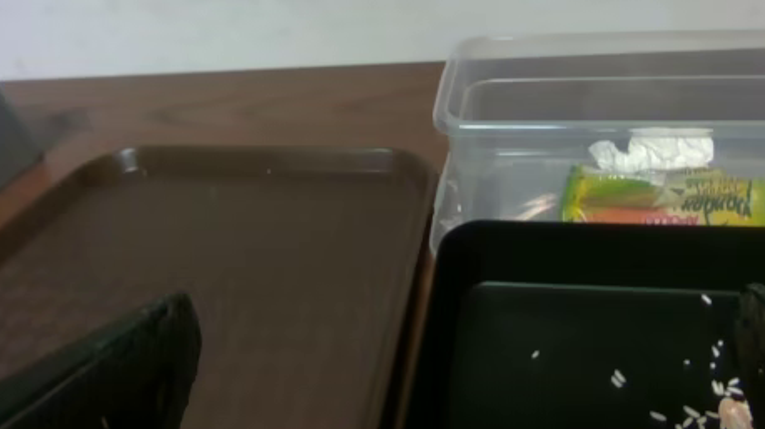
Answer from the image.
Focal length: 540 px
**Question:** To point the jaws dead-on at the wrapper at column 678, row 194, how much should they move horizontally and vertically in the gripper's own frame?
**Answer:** The alignment correction needed for the wrapper at column 678, row 194 in the tool frame is 13.2 cm to the right and 9.3 cm down.

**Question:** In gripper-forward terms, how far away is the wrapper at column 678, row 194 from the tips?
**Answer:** Counting only the direction the gripper points, the wrapper at column 678, row 194 is ahead of the jaw tips by 20.8 cm.

